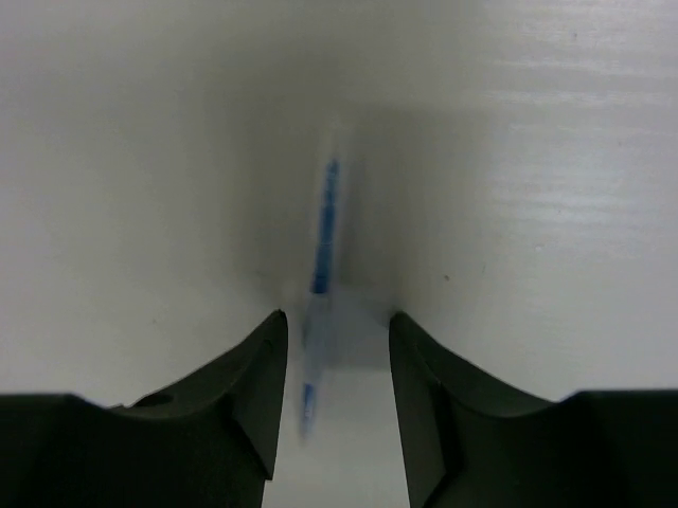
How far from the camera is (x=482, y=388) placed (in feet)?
0.258

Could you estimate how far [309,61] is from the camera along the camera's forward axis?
103 millimetres

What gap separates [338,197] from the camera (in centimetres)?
12.4

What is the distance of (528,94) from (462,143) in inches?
0.74

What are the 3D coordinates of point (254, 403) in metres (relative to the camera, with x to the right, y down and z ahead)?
(-0.020, 0.031, 0.088)

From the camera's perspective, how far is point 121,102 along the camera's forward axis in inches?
4.60

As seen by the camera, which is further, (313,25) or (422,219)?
(422,219)

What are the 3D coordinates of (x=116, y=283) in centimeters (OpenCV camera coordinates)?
(-9.0, 0.9, 16.1)

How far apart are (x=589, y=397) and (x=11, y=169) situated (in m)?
0.172

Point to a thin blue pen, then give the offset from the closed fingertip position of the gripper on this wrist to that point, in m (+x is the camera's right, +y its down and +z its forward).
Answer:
[323, 238], offset (-0.005, -0.028, -0.015)

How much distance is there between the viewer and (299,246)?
0.137 metres

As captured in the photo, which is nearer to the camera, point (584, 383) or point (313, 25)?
point (313, 25)

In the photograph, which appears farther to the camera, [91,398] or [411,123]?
[91,398]

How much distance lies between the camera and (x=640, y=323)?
0.133 m

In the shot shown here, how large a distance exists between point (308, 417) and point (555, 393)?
106 millimetres

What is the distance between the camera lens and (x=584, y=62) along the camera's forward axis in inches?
3.70

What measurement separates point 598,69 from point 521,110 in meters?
0.018

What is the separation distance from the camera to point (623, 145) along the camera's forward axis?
103 millimetres
